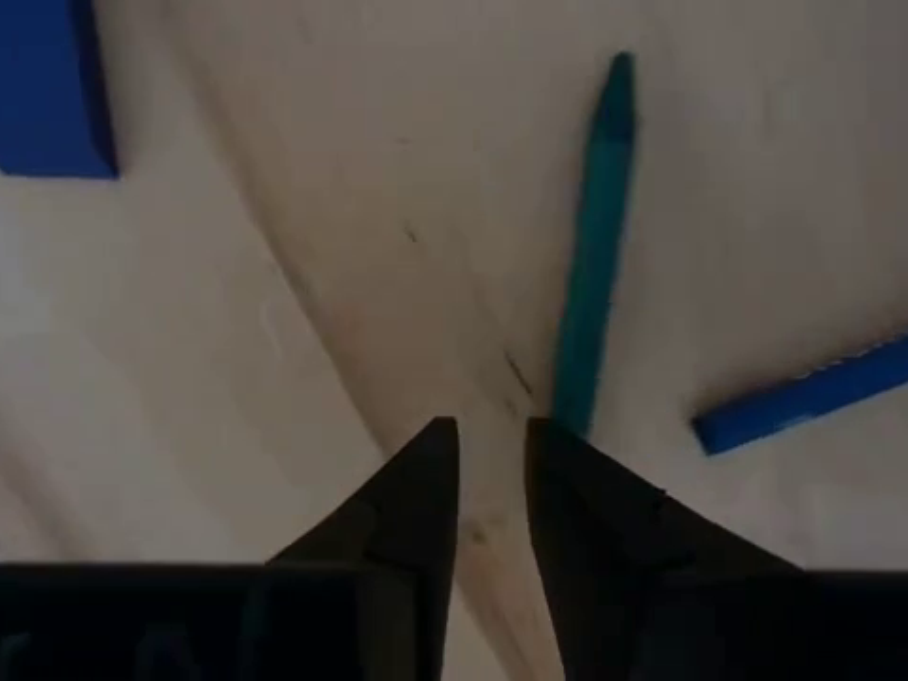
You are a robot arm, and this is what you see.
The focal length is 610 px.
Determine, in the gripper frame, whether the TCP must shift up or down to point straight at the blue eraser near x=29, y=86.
up

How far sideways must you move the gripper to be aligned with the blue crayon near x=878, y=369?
right: 6.4cm

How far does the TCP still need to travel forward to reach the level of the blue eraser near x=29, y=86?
~0.8cm

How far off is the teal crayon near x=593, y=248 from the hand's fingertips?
~3.9cm

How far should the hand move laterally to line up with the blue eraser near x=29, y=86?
left: 7.7cm

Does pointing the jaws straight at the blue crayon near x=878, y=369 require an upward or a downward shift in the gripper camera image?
up

